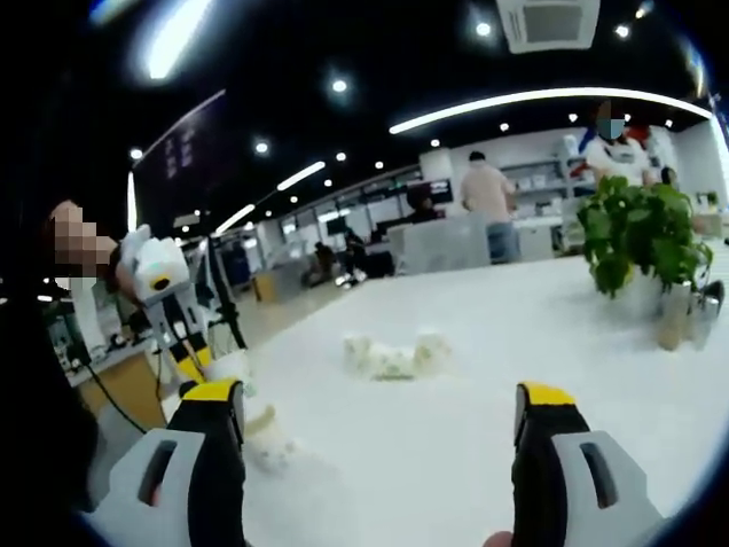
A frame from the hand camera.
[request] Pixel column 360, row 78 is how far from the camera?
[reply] roughly 228 centimetres
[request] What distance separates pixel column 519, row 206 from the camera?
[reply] roughly 399 centimetres
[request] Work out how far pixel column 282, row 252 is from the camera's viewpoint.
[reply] roughly 541 centimetres
